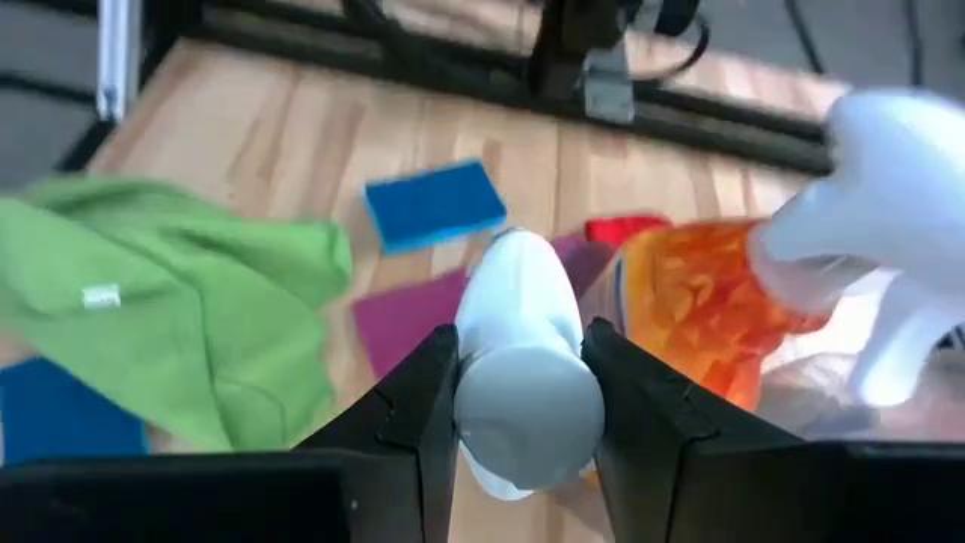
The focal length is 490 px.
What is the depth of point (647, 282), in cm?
21.7
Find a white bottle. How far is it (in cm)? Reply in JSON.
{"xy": [528, 389], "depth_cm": 8.3}
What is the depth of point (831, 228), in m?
0.142
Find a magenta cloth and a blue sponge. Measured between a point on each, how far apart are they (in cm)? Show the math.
Magenta cloth: pixel (400, 314), depth: about 35.9 cm
Blue sponge: pixel (438, 205), depth: about 40.0 cm
Difference across the image: about 8.8 cm
Depth difference = 40.0 - 35.9 = 4.1 cm
Straight-line distance = sqrt(difference across the image^2 + depth difference^2) = sqrt(8.8^2 + 4.1^2) = 9.7 cm
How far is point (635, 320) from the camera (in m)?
0.219
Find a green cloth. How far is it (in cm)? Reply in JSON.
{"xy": [199, 353], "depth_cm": 30.1}
